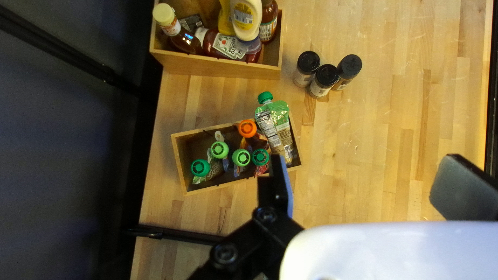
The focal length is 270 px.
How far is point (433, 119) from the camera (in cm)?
62.4
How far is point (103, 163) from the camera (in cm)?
76.1
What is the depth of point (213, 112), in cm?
65.9
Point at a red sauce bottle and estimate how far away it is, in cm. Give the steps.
Location: (218, 43)
Opposite edges: (224, 58), (229, 35)
Apparent size = √((229 - 224)² + (58 - 35)²) = 24 px
Physical size ≈ 4.9 cm
Distance = focal length · physical size / apparent size = 270 · 4.9 / 24 = 55.1 cm
